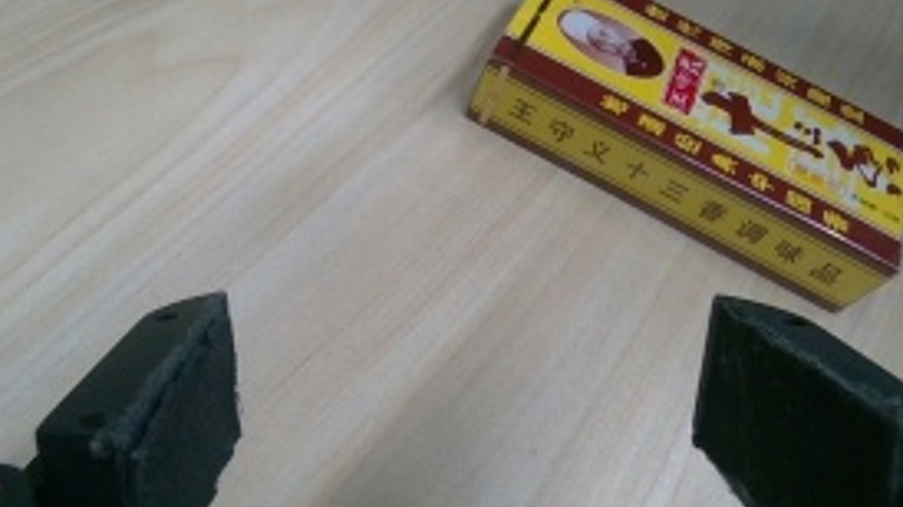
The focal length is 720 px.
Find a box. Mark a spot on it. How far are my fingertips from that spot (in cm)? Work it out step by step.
Where the fingertips would meet: pixel (466, 343), depth ≈ 11.4 cm
Box: pixel (624, 90), depth ≈ 19.0 cm
Ahead = object depth - fingertip depth = 19.0 - 11.4 = 7.6 cm
Right of the fingertips ≈ 4.9 cm
Down from the fingertips ≈ -6.2 cm
Distance = sqrt(ahead^2 + right^2 + down^2) = sqrt(7.6^2 + 4.9^2 + (-6.2)^2) = 11.0 cm
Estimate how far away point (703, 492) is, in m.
0.165
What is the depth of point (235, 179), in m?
0.177
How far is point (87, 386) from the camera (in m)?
0.072
